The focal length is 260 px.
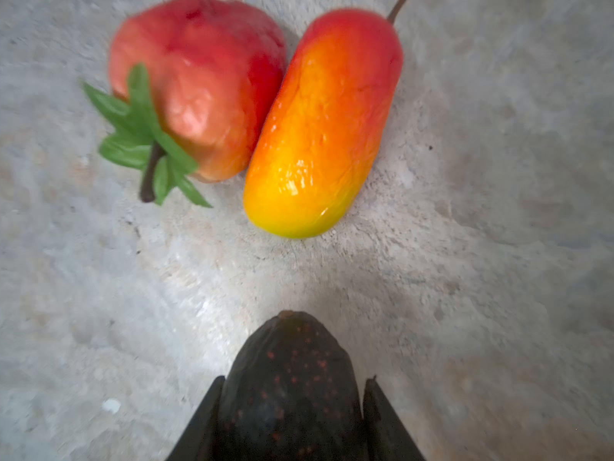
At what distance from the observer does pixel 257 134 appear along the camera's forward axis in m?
0.10

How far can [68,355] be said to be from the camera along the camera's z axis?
13.1 cm

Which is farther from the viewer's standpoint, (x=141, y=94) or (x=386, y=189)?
(x=386, y=189)

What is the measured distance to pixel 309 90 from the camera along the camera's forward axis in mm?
83

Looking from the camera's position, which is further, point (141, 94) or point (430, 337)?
point (430, 337)

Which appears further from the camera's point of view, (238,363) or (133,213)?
(133,213)

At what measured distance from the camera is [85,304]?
0.426 feet

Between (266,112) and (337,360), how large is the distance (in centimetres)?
8.5

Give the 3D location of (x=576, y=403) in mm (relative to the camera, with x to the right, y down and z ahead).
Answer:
(122, 73, 112)

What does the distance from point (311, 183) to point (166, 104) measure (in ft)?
0.17

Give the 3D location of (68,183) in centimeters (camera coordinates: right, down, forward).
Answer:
(-11.8, -2.2, 13.1)

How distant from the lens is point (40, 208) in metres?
0.13

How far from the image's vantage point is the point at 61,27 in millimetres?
133

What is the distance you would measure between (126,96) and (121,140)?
0.047 feet

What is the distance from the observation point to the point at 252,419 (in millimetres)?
62

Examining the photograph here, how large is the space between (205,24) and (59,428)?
19.0cm

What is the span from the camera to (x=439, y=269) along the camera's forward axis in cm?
11.7

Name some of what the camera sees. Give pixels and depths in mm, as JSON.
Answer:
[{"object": "black avocado", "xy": [291, 350], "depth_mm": 72}, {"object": "mango", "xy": [322, 128], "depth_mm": 84}, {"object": "strawberry", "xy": [198, 87], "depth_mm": 83}]
